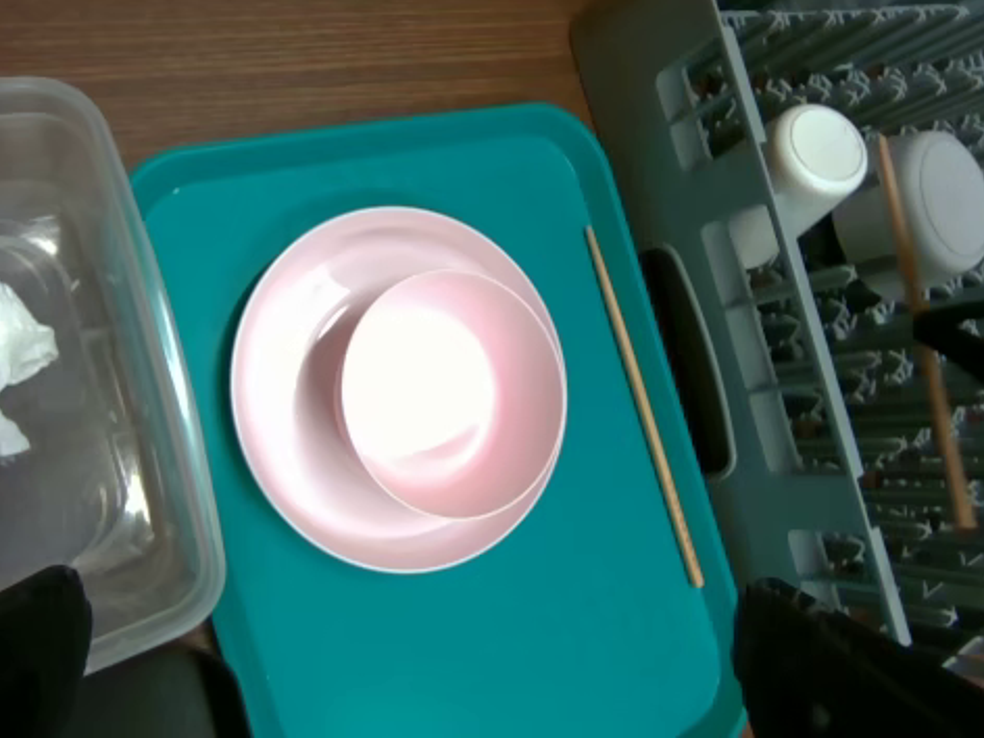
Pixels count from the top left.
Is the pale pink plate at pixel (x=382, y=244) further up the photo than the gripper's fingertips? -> yes
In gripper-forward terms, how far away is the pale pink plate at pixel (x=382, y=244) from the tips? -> 28.0 centimetres
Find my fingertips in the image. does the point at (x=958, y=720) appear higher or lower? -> lower
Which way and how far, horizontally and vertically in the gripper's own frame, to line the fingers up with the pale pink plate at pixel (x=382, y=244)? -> 1.7 centimetres to the left, 2.9 centimetres down
